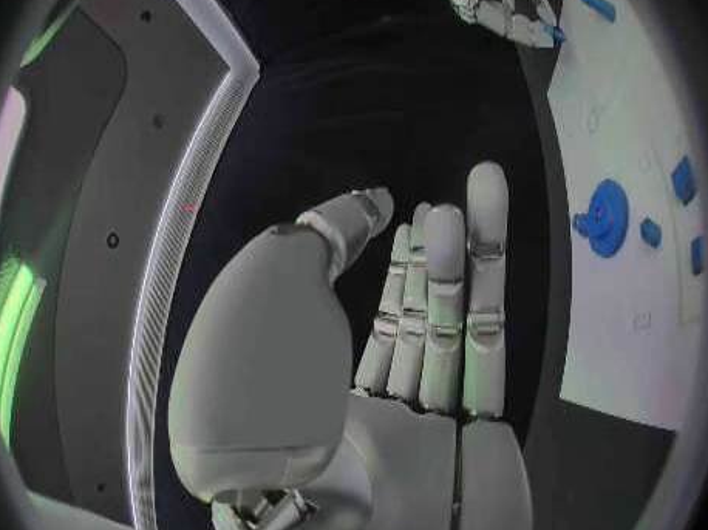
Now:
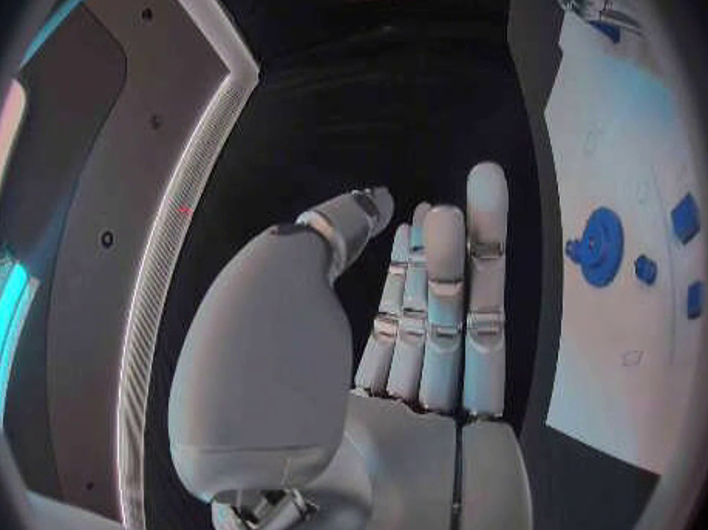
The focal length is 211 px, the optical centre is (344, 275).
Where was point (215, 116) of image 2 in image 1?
[216, 115]
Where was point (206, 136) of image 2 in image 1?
[207, 135]
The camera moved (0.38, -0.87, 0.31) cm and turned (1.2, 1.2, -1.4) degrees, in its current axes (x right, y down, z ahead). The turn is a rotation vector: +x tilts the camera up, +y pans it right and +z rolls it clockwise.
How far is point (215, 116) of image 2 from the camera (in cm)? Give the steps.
Same point in image 1: (216, 115)
Lens distortion: too large to triangulate
Estimated depth ~ 144.7 cm
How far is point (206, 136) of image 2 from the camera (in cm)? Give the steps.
Same point in image 1: (207, 135)
Lens distortion: too large to triangulate
Estimated depth ~ 143.4 cm
